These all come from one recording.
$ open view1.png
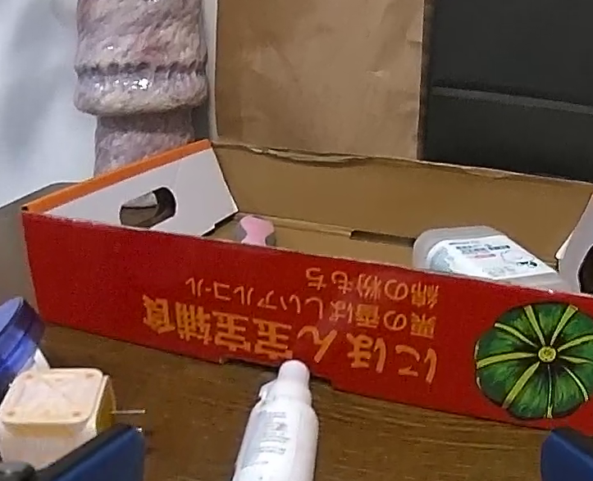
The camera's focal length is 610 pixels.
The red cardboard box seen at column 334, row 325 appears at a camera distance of 27 centimetres.
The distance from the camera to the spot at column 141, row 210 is 43 centimetres.
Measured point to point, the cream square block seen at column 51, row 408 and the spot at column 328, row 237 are 31 centimetres apart.
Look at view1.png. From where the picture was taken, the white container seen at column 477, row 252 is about 34 centimetres away.
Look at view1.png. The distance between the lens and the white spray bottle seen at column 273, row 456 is 19 centimetres.
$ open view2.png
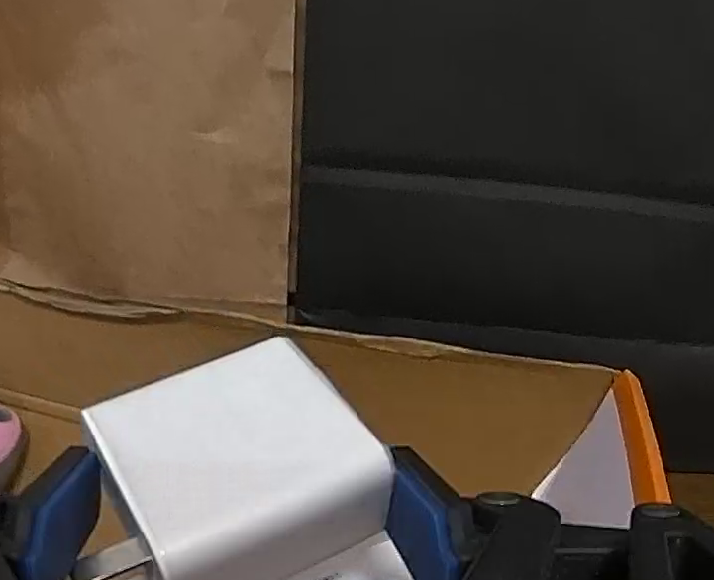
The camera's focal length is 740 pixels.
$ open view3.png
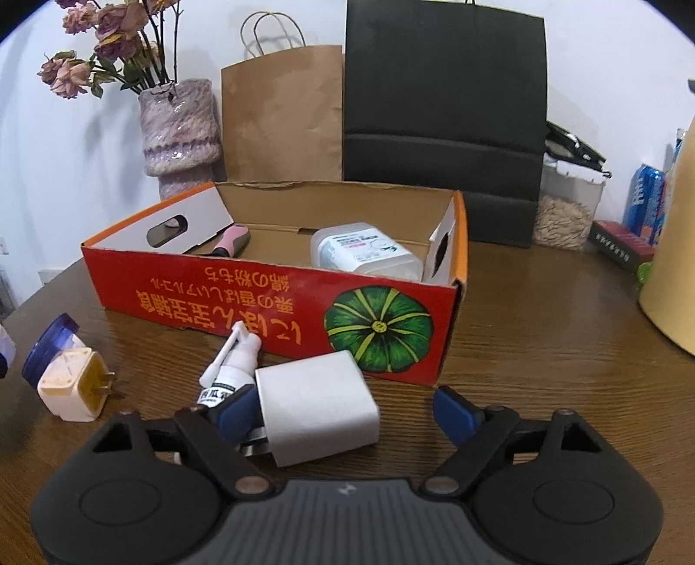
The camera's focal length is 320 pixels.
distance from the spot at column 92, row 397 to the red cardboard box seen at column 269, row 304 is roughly 13 centimetres
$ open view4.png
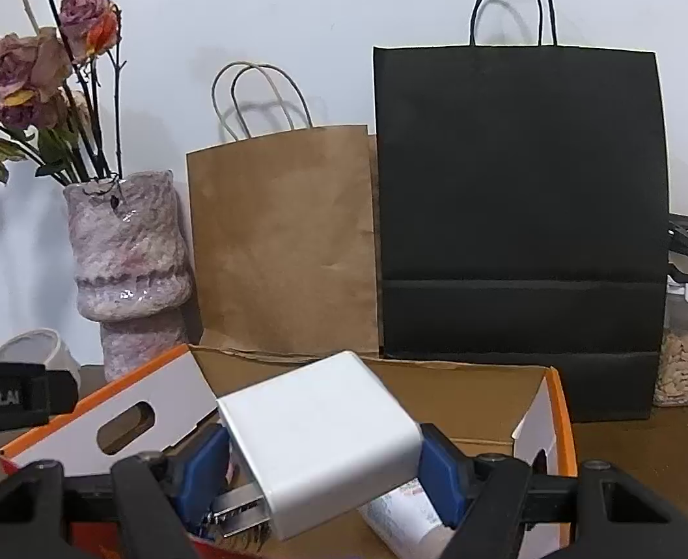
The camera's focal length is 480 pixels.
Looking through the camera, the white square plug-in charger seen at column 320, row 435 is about 13 centimetres away.
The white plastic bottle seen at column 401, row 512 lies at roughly 23 centimetres from the camera.
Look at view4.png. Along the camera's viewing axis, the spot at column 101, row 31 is 28 centimetres out.
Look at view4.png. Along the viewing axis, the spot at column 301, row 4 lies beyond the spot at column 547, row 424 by 19 centimetres.
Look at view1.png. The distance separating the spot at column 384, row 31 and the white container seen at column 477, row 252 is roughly 25 centimetres.
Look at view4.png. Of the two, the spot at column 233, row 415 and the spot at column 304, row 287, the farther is the spot at column 304, row 287.
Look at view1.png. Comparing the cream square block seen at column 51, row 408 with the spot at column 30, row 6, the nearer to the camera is the cream square block seen at column 51, row 408.
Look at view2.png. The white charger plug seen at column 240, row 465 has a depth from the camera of 13 centimetres.
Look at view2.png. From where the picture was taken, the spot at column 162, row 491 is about 12 centimetres away.
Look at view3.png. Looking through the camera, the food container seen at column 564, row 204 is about 34 centimetres away.
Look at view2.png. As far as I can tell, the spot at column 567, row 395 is 27 centimetres from the camera.
